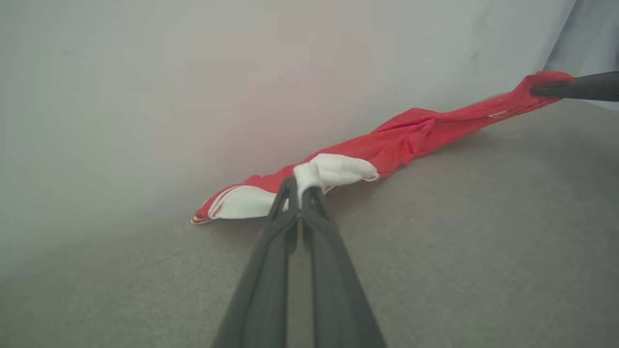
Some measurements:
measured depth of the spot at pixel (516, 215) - 229 millimetres
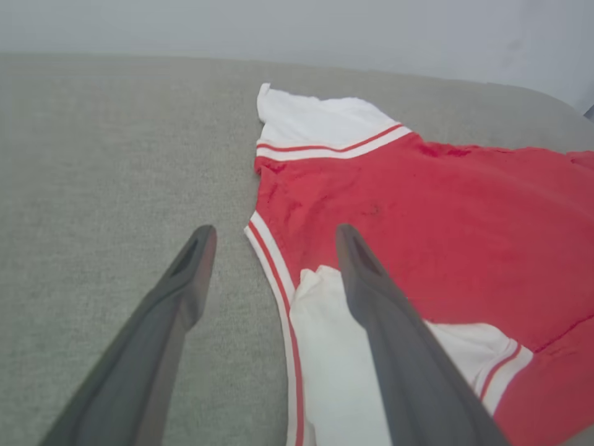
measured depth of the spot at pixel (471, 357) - 189 millimetres
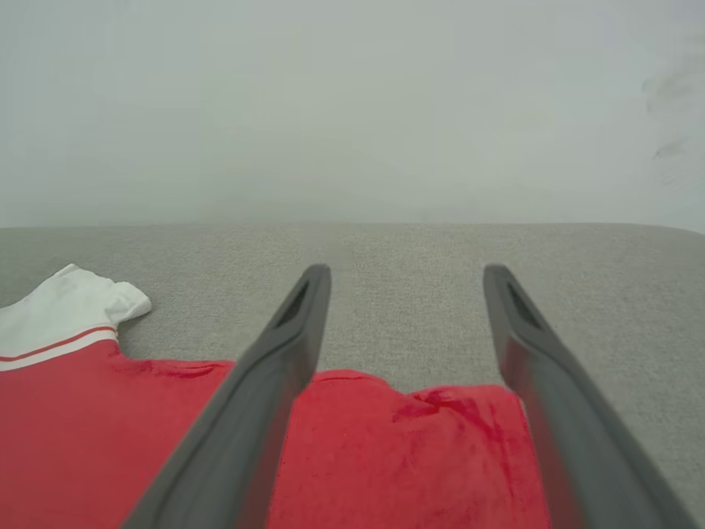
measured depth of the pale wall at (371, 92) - 541 millimetres
